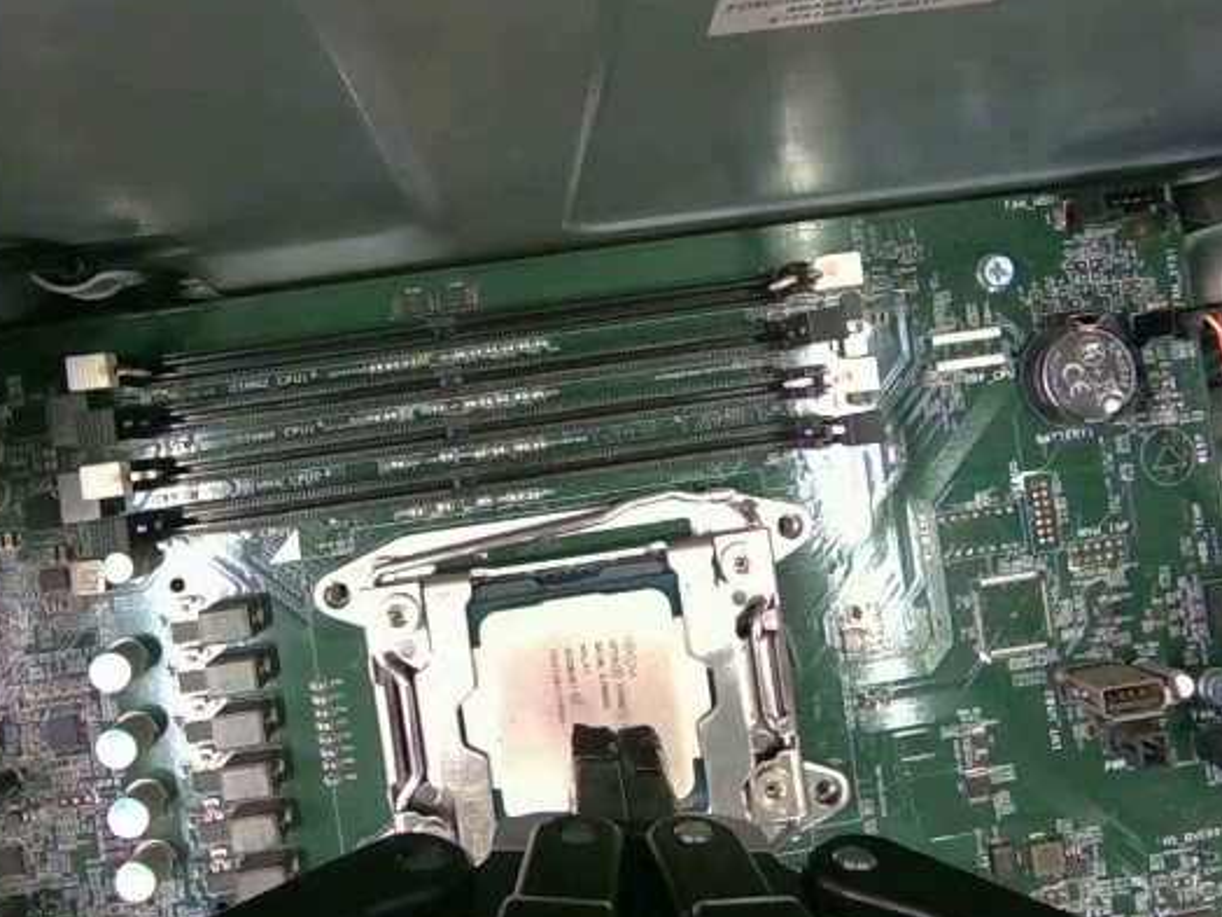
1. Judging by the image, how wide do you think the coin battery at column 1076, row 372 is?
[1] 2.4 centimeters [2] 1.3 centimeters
1
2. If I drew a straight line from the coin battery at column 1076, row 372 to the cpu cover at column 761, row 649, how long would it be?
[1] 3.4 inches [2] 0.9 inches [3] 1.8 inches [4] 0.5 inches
1
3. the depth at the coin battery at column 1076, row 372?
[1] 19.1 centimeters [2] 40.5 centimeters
1
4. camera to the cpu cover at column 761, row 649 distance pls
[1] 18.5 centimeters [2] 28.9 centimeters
1
